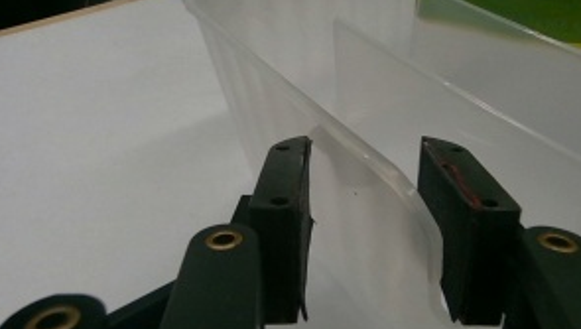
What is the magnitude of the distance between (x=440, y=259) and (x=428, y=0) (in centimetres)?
18.1

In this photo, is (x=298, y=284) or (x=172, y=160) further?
(x=172, y=160)

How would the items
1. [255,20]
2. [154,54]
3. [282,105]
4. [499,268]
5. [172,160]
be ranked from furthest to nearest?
[154,54] → [172,160] → [255,20] → [282,105] → [499,268]

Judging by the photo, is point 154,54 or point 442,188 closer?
point 442,188

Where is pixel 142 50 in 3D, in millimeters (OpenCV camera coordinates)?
(-103, -80, 305)

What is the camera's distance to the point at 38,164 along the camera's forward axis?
228 mm

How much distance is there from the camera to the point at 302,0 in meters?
0.180

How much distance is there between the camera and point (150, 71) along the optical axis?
28.4 cm

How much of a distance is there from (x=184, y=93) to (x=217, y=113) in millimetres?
31

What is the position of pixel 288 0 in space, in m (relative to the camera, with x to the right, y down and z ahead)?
(-0.001, -0.068, 0.177)

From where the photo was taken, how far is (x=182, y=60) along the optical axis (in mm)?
292

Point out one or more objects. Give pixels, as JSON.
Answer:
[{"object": "thin divider", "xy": [455, 99]}]

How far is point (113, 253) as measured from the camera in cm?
18.4

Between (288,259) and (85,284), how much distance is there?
13.0 cm

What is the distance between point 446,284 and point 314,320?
0.083 m

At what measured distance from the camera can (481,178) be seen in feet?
0.260

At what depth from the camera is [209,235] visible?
0.072 metres

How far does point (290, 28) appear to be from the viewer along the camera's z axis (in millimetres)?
185
